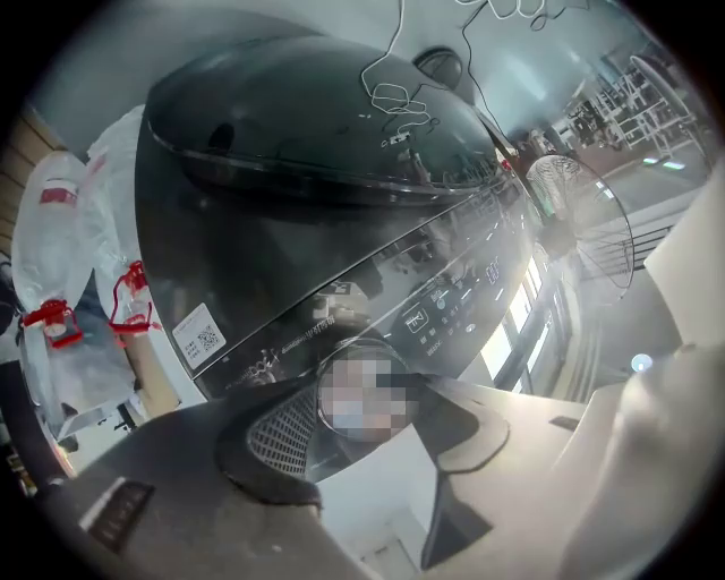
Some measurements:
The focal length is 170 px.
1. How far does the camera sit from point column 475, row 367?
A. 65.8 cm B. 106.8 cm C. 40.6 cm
B.
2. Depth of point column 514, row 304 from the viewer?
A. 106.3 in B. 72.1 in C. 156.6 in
B.
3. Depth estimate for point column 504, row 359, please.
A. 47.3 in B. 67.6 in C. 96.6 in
B.
